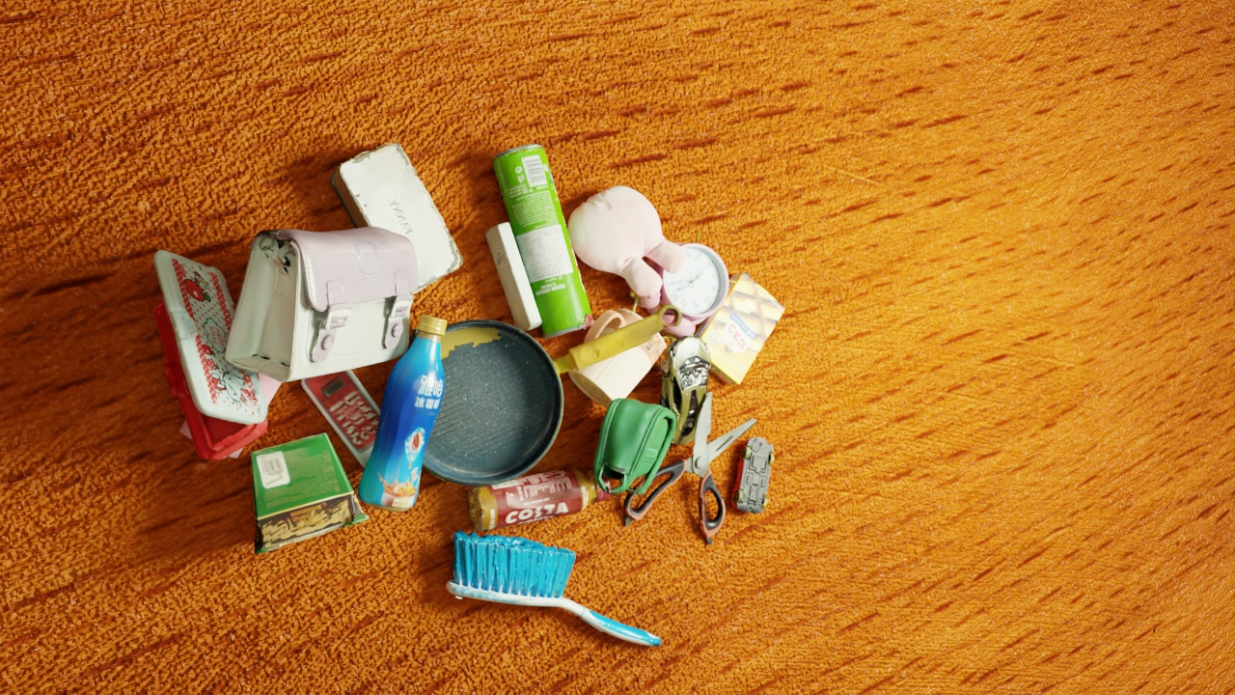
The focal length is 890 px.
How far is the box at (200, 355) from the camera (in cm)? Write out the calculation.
Opposite edges: (161, 251), (231, 456)
True span across the view ~ 21.7 cm
Span in the image = sqrt((231 - 161)**2 + (456 - 251)**2) = 217 px
Distance = focal length * true span / span in the image = 890 * 21.7 / 217 = 89.0 cm
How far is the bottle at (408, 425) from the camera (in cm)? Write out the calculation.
Opposite edges: (435, 317), (383, 508)
True span across the view ~ 22.2 cm
Span in the image = sqrt((435 - 383)**2 + (508 - 317)**2) = 198 px
Distance = focal length * true span / span in the image = 890 * 22.2 / 198 = 99.8 cm
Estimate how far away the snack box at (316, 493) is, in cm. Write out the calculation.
Opposite edges: (255, 551), (368, 516)
True span across the view ~ 12.8 cm
Span in the image = sqrt((368 - 255)**2 + (551 - 516)**2) = 118 px
Distance = focal length * true span / span in the image = 890 * 12.8 / 118 = 96.5 cm
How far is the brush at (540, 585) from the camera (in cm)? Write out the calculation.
Opposite edges: (446, 584), (660, 639)
True span across the view ~ 27.7 cm
Span in the image = sqrt((660 - 446)**2 + (639 - 584)**2) = 221 px
Distance = focal length * true span / span in the image = 890 * 27.7 / 221 = 111.6 cm
